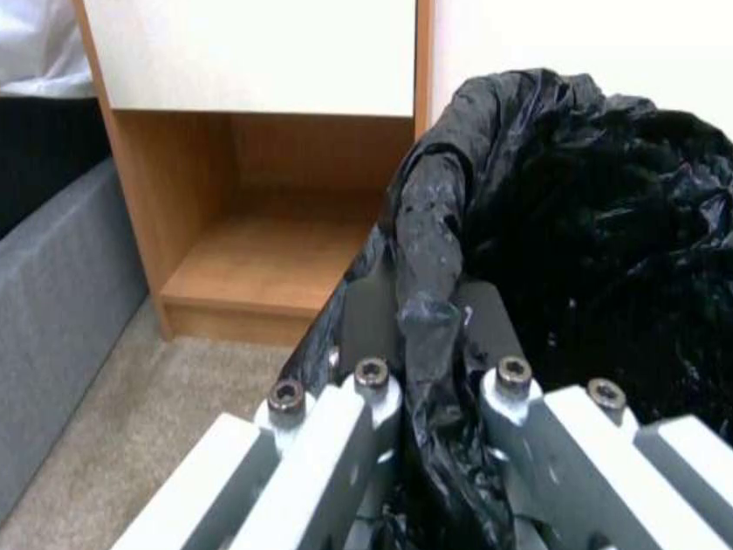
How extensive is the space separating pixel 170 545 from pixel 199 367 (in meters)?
0.597

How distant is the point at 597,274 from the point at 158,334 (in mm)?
641

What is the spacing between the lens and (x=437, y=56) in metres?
0.741

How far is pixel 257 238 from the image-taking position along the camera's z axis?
2.355 ft

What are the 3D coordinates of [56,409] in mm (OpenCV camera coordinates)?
(-382, 125, 529)

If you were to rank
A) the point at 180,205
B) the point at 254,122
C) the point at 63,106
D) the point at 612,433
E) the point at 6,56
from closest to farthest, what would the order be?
the point at 612,433, the point at 6,56, the point at 63,106, the point at 180,205, the point at 254,122

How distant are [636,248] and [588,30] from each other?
0.633 meters

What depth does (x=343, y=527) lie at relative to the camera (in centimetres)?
7.9

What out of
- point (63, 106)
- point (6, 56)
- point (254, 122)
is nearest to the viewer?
point (6, 56)

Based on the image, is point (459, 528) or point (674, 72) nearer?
point (459, 528)

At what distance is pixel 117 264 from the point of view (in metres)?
0.644

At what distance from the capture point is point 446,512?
0.084 m

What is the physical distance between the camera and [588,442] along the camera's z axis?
0.238ft

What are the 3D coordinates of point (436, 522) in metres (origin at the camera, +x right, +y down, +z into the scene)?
(0.014, 0.038, 0.087)

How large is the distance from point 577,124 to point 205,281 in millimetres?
579

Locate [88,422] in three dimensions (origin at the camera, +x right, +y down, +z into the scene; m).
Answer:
(-0.358, 0.142, 0.553)

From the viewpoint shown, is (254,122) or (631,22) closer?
(631,22)

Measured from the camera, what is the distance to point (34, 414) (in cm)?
49.9

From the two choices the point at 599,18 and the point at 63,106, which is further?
the point at 599,18

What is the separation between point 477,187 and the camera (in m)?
0.147

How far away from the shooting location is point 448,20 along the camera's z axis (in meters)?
0.720

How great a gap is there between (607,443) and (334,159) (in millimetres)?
773

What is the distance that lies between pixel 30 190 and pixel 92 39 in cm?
16.7
